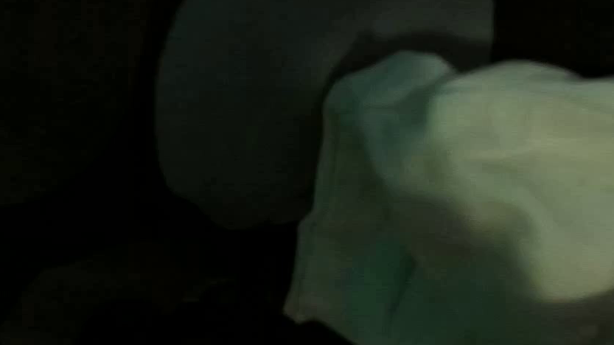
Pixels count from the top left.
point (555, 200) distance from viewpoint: 13.0 centimetres.
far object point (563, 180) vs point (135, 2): Point (563, 180).
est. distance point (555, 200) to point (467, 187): 2.4 centimetres.
